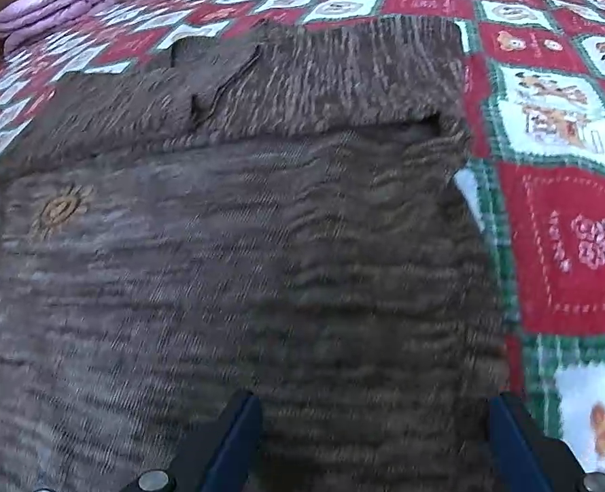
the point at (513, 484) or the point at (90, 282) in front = The point at (513, 484).
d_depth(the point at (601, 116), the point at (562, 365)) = 96 millimeters.
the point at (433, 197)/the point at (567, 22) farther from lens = The point at (567, 22).
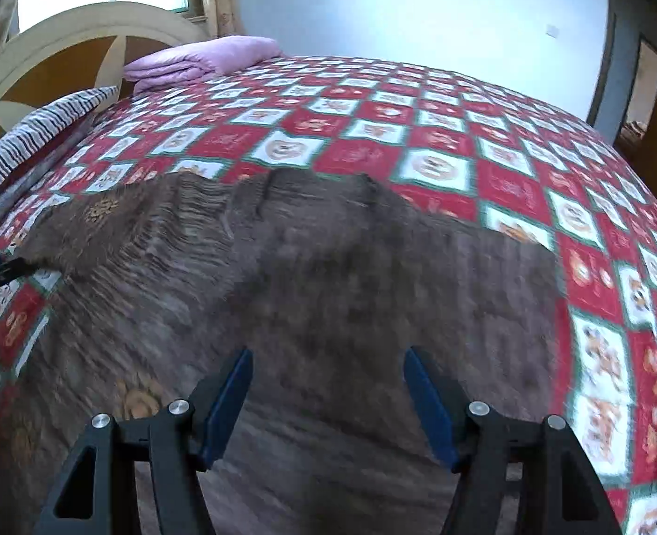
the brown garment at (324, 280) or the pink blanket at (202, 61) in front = The brown garment.
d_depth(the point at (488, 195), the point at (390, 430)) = 135 millimeters.
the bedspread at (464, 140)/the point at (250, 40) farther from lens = The point at (250, 40).
